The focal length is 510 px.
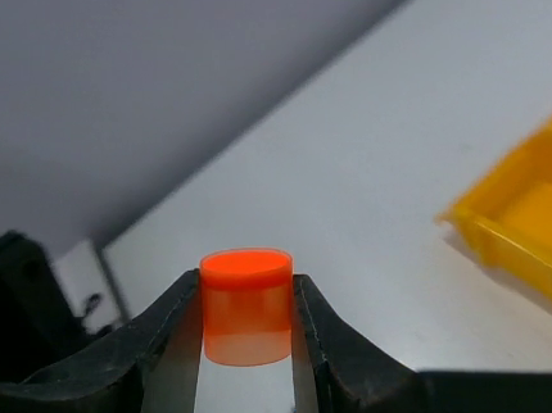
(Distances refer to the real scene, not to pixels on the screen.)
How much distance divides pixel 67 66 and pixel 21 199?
20.1 centimetres

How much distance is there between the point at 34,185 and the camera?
70.5 centimetres

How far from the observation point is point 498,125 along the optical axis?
1.890 ft

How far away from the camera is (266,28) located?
30.40 inches

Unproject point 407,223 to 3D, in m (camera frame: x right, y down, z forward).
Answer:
(0.142, 0.019, 0.545)

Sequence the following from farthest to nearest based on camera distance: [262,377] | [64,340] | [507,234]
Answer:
[262,377], [507,234], [64,340]

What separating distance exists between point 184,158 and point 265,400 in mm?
438

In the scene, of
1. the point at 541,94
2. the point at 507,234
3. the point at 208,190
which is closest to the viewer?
the point at 507,234

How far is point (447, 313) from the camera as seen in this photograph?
462mm

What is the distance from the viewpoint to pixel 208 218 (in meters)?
0.695

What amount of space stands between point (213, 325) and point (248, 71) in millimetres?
701

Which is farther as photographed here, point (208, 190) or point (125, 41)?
point (208, 190)

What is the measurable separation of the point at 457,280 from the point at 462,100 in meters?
0.255

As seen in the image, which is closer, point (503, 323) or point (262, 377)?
point (503, 323)

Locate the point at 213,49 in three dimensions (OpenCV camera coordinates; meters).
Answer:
(-0.092, -0.231, 0.746)

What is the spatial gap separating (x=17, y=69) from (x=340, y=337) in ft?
2.171

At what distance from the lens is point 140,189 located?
0.792m

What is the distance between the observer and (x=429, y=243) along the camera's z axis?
1.700 feet

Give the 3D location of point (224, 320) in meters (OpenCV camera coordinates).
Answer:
(-0.014, 0.030, 0.133)

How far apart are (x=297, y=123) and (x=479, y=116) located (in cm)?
25.5

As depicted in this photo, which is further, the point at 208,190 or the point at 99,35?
the point at 208,190

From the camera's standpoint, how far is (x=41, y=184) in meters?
0.709

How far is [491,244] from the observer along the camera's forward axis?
0.434 metres
